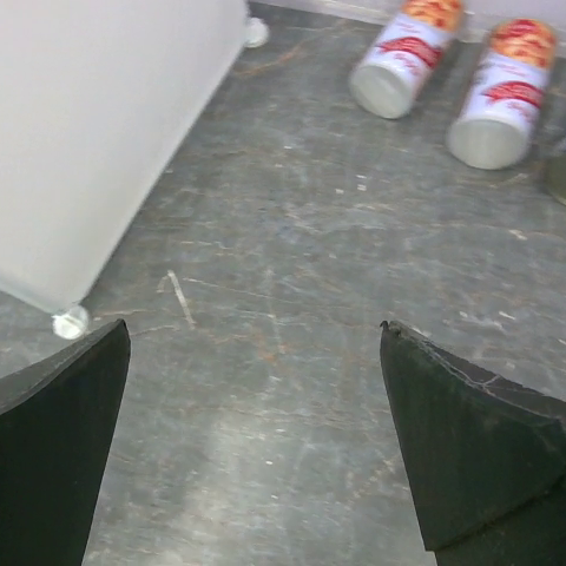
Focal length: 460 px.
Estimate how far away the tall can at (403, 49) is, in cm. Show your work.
True span ≈ 6.2 cm
Edge pixels: (380, 35), (434, 67)
Span in the image = √((434 - 380)² + (67 - 35)²) = 63 px
Depth = focal length × true span / span in the image = 460 × 6.2 / 63 = 45.3 cm
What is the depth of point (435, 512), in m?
0.104
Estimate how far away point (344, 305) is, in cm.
41.4
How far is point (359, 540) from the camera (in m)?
0.343
